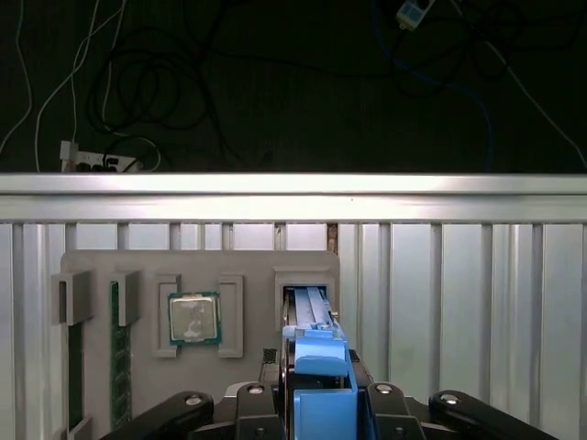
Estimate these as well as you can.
Input: What's the range from the camera to the processor chip @ x=193, y=319? No need to be exact. Write numbers in words.
Output: twenty-six centimetres
Input: What's the range from the camera to the point at x=402, y=60? No need to be exact. Write numbers in words.
Output: one hundred nine centimetres
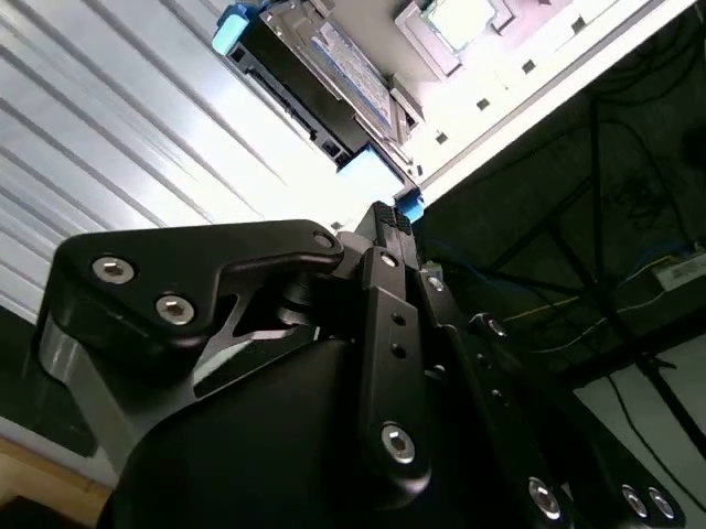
Input: What's the range from the camera to the disk @ x=325, y=66? No need to be exact. Write numbers in words.
Output: twenty centimetres
Input: What's the range from the camera to the point at x=664, y=389? No need to be exact. Write numbers in words.
Output: eighty-one centimetres
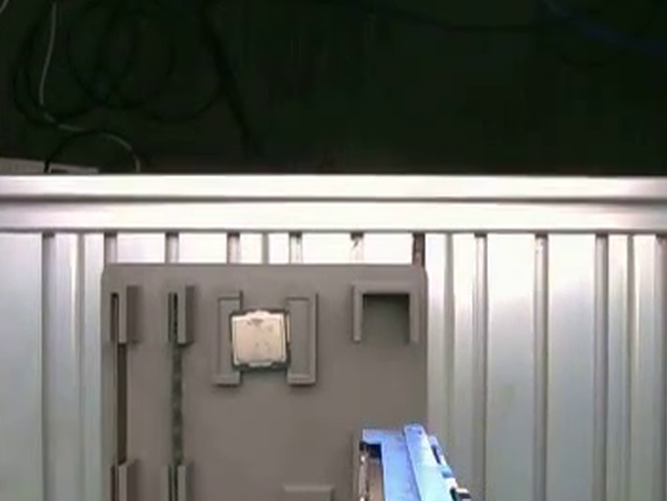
Input: What's the range from the camera to the point at x=630, y=69? No need to be exact. Write numbers in words.
Output: one hundred thirty-one centimetres
Input: What's the range from the camera to the point at x=344, y=148? No need to be exact. Write numbers in words.
Output: one hundred thirty-three centimetres
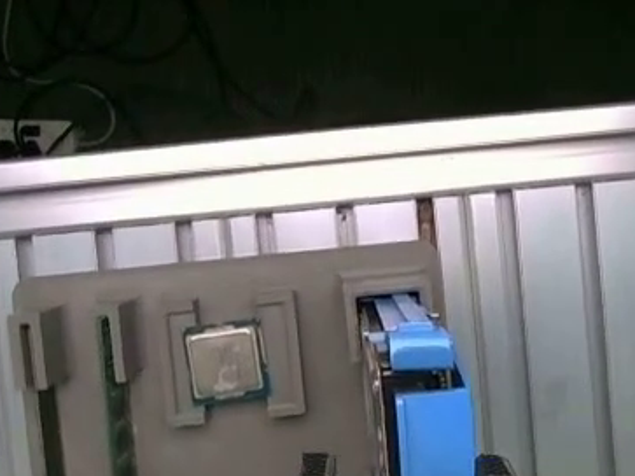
Input: What's the range from the camera to the processor chip @ x=224, y=361? No need to be exact. Write numbers in words.
Output: thirty-three centimetres
Input: What's the range from the camera to the grey parts tray @ x=317, y=286? No need to be exact. Write numbers in words.
Output: thirty-four centimetres
